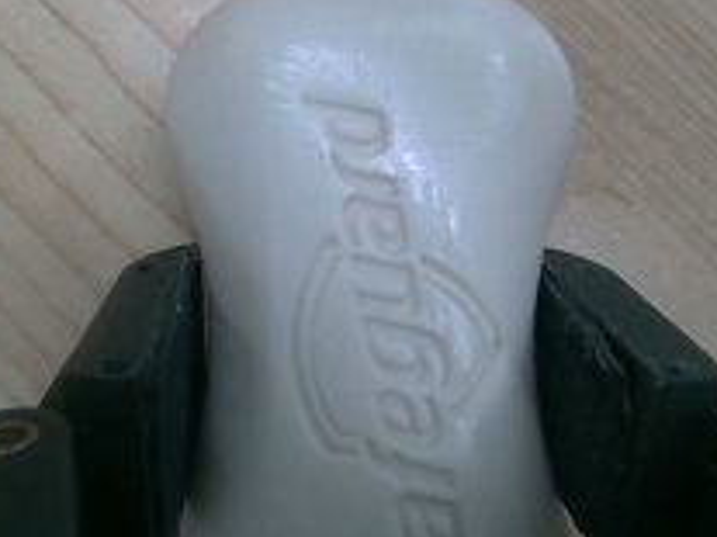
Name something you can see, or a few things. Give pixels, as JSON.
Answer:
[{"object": "soap", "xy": [372, 358]}]

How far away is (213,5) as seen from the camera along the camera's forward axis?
115 mm

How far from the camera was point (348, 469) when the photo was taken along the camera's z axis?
0.082 metres

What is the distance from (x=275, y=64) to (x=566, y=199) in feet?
0.174

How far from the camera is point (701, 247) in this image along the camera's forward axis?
0.118 meters

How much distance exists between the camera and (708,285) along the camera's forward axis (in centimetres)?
11.8

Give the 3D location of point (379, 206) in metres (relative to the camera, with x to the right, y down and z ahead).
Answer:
(0.002, -0.007, 0.085)

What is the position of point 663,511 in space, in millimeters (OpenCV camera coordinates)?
(30, 24, 77)

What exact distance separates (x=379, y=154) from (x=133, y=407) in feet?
0.127

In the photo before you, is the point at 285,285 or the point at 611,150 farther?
the point at 611,150

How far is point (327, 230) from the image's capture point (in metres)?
0.085

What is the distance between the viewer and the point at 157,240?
0.110 m

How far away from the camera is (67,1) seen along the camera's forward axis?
0.372 feet

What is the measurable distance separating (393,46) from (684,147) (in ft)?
0.186

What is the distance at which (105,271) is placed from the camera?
0.109 m

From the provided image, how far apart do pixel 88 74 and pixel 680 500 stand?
0.097m

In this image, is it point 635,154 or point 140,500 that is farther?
point 635,154
